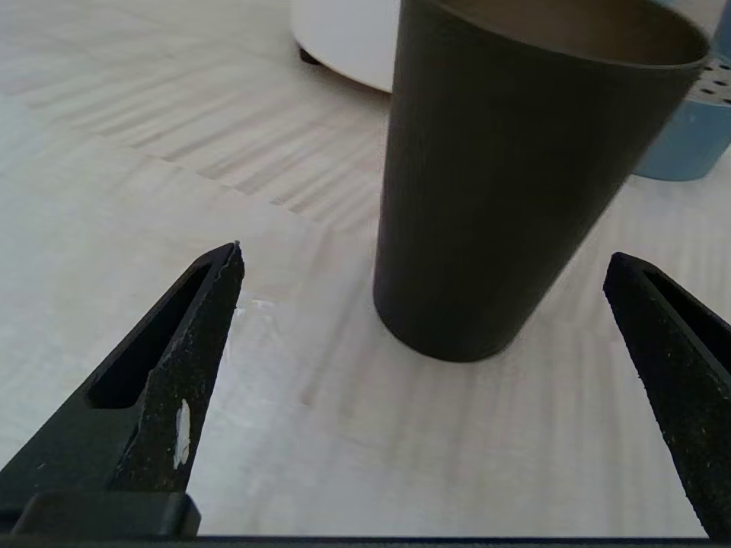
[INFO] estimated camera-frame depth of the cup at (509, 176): 0.130 meters
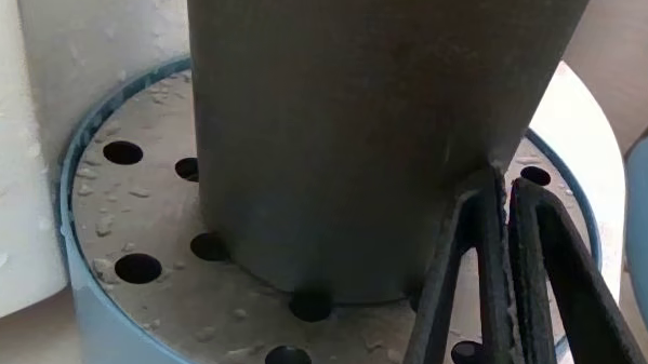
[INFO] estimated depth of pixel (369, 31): 0.115 meters
